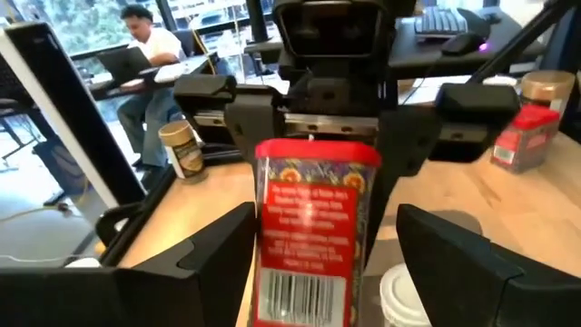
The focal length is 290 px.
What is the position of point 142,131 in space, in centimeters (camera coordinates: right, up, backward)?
(-126.8, 29.8, -246.9)

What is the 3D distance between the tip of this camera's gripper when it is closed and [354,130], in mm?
74

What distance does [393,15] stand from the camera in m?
0.127

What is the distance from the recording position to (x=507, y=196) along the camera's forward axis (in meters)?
0.398

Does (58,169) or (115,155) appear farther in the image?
(58,169)

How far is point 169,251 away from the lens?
2.69 inches

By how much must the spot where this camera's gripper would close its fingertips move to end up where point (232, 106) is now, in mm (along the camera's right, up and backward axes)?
(-41, 50, -43)

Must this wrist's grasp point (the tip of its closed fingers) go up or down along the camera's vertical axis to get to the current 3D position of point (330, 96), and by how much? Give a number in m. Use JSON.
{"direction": "up", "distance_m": 0.058}

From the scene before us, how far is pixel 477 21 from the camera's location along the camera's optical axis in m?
0.849

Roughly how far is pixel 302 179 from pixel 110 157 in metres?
1.356

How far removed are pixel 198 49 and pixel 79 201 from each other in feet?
5.082

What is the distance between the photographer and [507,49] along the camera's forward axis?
47.3 centimetres

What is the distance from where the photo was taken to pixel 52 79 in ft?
3.265

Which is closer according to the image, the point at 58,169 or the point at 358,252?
the point at 358,252

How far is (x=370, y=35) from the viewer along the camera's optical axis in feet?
0.457

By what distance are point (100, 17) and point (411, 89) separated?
3.042m

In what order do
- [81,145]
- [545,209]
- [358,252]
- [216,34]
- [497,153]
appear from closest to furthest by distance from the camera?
[358,252] < [545,209] < [497,153] < [81,145] < [216,34]

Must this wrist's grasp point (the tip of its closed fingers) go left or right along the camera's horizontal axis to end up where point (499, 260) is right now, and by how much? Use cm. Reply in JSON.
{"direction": "right", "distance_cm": 3.5}

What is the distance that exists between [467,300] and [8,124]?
4.457 m

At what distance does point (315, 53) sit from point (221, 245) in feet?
0.397

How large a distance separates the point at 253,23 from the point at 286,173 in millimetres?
930

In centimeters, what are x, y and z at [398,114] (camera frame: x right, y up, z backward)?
(5.0, 2.4, -13.8)

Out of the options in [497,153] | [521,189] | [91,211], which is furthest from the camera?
[91,211]

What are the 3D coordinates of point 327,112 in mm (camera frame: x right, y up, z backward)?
(19, 31, -168)

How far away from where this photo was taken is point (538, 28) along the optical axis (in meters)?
0.451

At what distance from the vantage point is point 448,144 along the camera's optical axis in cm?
17.1

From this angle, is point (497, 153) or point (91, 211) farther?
point (91, 211)
